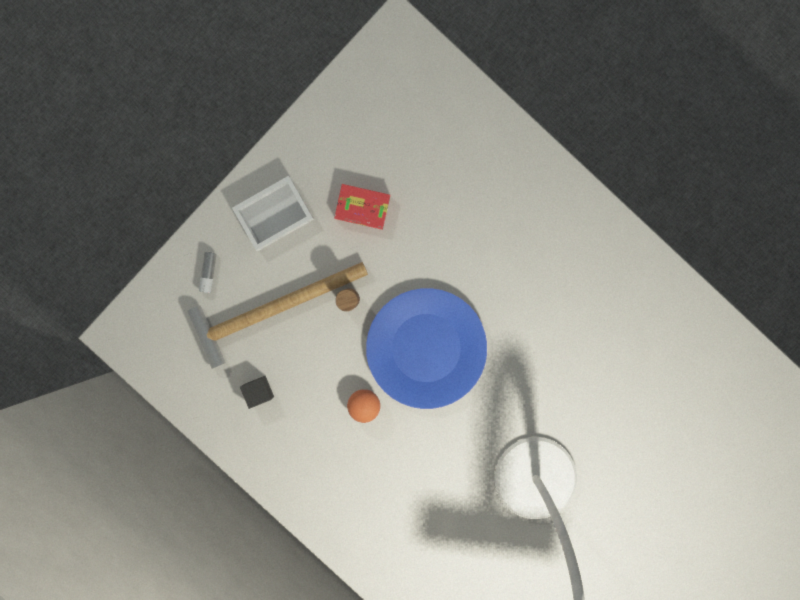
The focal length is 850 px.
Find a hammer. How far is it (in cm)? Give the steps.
Pixel: (265, 311)
Endpoints: (199, 340), (364, 267)
Apparent size = √((364 − 199)² + (340 − 267)²) = 180 px
True size ≈ 31.5 cm
Distance = focal length × true size ÷ apparent size = 850 × 31.5 ÷ 180 = 148.8 cm
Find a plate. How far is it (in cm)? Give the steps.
Pixel: (426, 348)
Endpoints: (366, 348), (486, 348)
Apparent size = 486 − 366 = 120 px
True size ≈ 21.0 cm
Distance = focal length × true size ÷ apparent size = 850 × 21.0 ÷ 120 = 148.8 cm
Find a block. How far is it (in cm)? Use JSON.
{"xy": [257, 392], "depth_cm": 146.2}
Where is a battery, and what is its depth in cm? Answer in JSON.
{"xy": [207, 272], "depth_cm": 147.6}
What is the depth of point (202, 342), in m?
1.476
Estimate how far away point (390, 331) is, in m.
1.491
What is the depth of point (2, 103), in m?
2.204
